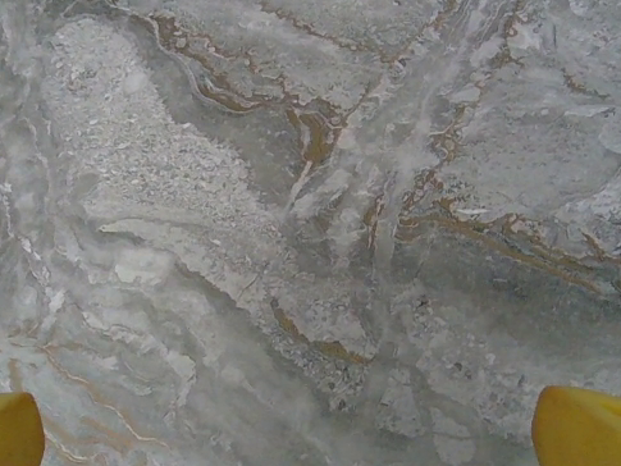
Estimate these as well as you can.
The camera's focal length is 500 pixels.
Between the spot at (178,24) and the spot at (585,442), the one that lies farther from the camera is the spot at (178,24).
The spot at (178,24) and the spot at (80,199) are 9.8 centimetres apart.
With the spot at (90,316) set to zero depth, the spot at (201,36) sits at 4.6 centimetres.
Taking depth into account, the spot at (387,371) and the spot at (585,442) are 8.5 centimetres apart.
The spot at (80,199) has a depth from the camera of 20.8 centimetres.
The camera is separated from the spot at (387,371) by 16.3 centimetres.
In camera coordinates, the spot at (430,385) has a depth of 16.0 centimetres.
